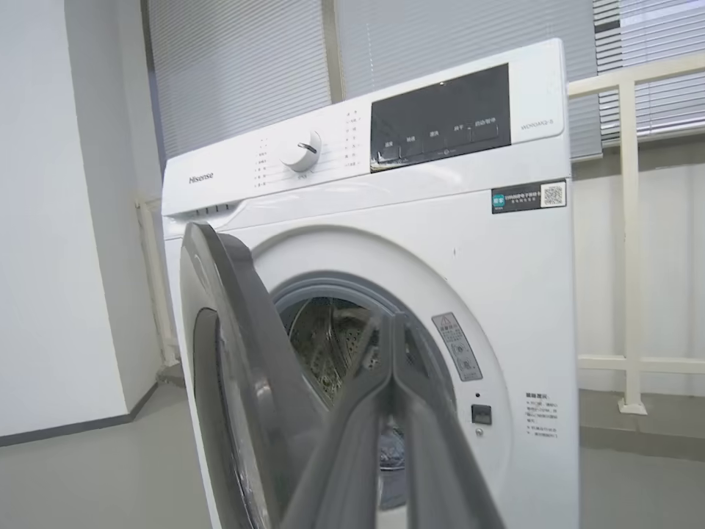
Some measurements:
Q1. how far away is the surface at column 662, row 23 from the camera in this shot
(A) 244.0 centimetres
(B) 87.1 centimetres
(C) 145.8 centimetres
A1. (B) 87.1 centimetres

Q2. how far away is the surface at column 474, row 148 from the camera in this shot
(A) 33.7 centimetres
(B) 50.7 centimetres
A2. (A) 33.7 centimetres

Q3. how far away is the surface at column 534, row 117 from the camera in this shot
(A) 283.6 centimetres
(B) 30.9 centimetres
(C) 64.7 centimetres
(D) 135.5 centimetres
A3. (B) 30.9 centimetres

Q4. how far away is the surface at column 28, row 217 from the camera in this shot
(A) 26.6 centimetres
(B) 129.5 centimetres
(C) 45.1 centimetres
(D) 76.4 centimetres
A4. (B) 129.5 centimetres

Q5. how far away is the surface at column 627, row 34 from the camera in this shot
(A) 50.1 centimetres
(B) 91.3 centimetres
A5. (B) 91.3 centimetres

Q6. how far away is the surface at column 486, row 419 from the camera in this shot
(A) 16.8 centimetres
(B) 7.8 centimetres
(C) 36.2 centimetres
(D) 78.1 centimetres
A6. (C) 36.2 centimetres

